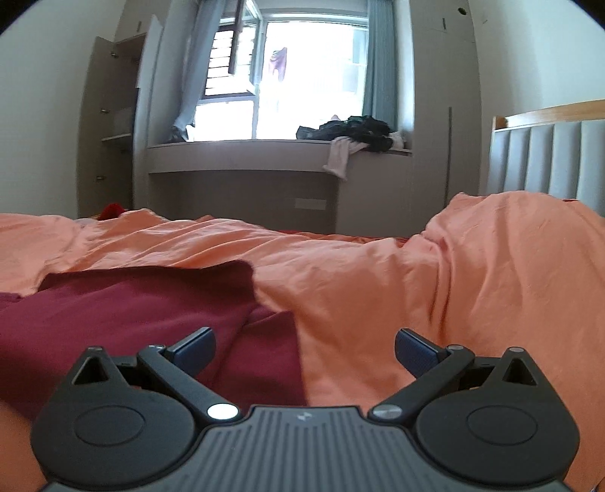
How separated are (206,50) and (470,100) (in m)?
2.129

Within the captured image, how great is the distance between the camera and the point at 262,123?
7.497 ft

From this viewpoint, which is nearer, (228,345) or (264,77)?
(228,345)

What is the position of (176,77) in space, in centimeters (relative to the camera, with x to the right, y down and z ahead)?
(-106.8, -152.4, 174.5)

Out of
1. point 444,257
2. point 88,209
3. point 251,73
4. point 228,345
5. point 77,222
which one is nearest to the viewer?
point 228,345

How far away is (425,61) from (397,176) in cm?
88.0

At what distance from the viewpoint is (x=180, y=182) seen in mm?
2182

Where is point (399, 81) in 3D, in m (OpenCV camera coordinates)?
(0.724, -1.393, 1.741)

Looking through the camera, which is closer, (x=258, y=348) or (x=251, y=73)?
(x=258, y=348)

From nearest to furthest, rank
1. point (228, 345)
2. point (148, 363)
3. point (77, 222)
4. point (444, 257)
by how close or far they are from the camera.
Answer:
1. point (148, 363)
2. point (228, 345)
3. point (444, 257)
4. point (77, 222)

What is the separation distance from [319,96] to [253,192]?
1.116 meters

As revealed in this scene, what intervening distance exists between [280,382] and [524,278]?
349mm

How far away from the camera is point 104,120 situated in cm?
159.2

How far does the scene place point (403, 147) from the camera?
1.729 meters

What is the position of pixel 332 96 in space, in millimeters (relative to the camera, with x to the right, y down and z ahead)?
(252, -1535, 2254)

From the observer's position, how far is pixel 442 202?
1667mm

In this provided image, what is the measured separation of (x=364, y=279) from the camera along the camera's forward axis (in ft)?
1.124

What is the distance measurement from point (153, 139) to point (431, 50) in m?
2.068

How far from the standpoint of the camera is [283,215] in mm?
2279

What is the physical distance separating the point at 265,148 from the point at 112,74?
1588 millimetres

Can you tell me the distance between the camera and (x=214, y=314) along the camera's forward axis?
0.231 metres

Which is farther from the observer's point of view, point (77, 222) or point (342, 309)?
point (77, 222)

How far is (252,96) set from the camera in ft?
6.856
